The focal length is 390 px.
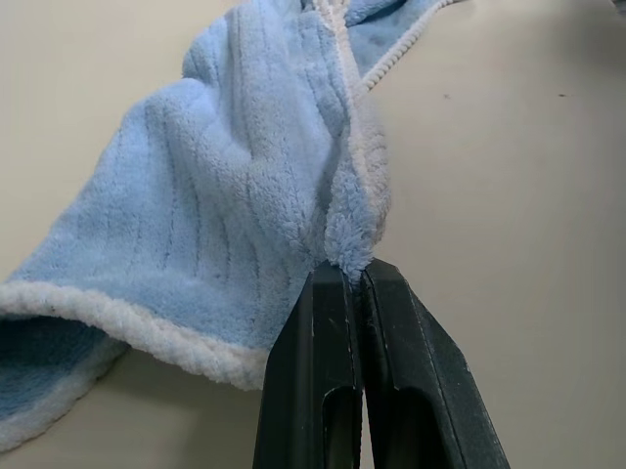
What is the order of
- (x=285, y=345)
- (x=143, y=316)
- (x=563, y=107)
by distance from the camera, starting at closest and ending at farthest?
(x=285, y=345) < (x=143, y=316) < (x=563, y=107)

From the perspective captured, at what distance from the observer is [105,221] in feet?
0.43

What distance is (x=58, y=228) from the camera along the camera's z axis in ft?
0.43

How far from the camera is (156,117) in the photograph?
160 mm

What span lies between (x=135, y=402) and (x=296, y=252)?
62 millimetres

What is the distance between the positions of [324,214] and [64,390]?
0.09m

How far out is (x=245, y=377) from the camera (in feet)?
0.29

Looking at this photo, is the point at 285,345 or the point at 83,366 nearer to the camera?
the point at 285,345

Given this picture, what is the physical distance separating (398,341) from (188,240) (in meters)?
0.09

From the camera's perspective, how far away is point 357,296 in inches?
3.18

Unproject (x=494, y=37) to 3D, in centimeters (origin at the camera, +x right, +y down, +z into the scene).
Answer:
(12.1, -13.3, 25.4)

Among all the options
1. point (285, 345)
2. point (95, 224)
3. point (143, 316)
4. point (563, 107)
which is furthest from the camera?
point (563, 107)

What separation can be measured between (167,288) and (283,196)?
0.136ft

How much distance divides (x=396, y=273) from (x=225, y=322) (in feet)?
0.15

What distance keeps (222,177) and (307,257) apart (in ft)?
0.15

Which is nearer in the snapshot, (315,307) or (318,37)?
(315,307)

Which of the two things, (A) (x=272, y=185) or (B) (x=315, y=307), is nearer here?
(B) (x=315, y=307)

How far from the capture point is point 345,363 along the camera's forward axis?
6.1 centimetres

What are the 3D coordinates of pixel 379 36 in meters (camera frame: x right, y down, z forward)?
(0.042, -0.126, 0.242)

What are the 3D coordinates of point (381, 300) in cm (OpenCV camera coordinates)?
(1.3, 1.2, 7.2)

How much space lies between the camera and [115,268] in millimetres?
119

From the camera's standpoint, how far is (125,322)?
0.10m

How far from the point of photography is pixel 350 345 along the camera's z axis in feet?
0.21
